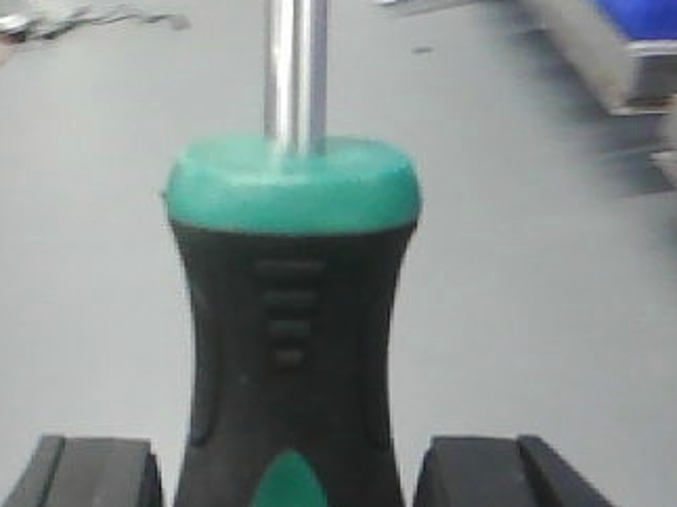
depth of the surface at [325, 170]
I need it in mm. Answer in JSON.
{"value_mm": 106}
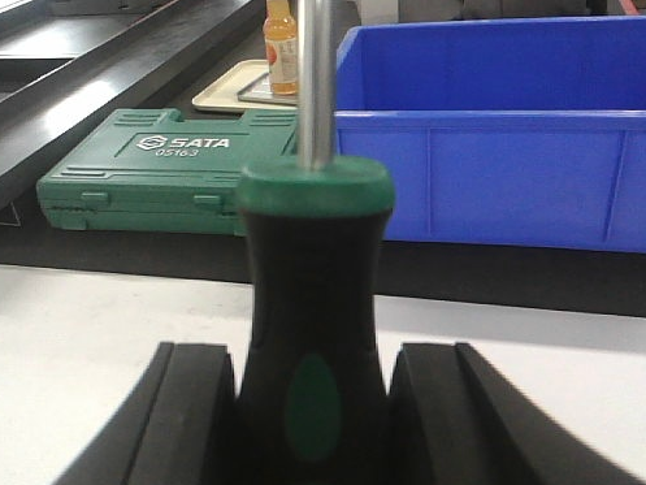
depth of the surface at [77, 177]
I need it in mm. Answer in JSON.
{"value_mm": 854}
